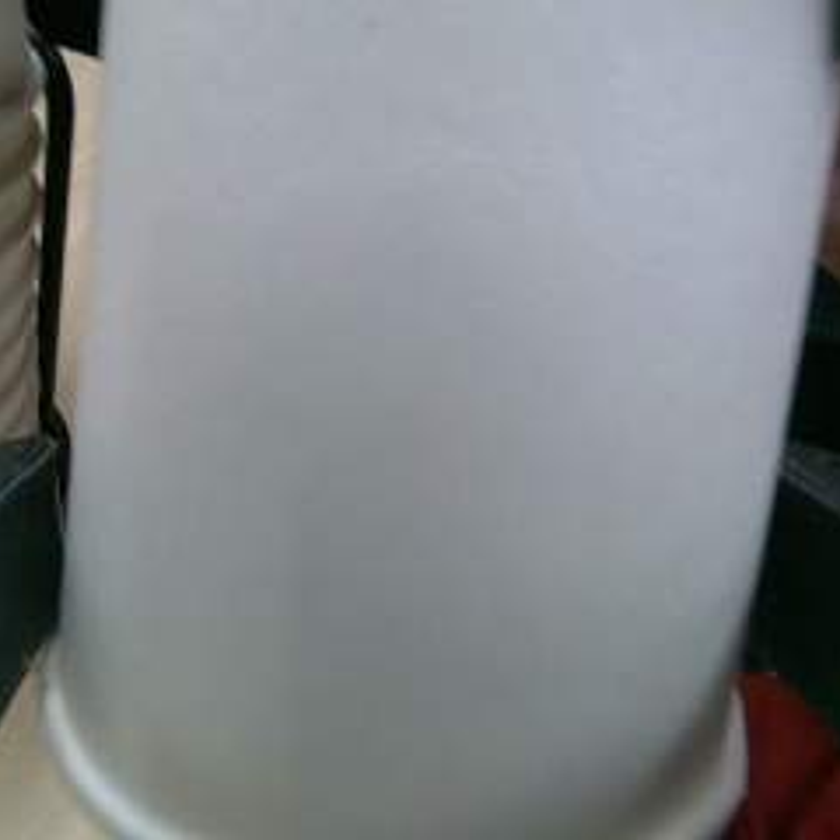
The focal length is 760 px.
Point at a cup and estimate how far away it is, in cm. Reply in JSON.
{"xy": [428, 421], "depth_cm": 5.1}
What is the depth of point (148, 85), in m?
0.060
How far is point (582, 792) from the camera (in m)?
0.061
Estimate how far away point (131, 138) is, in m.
0.062
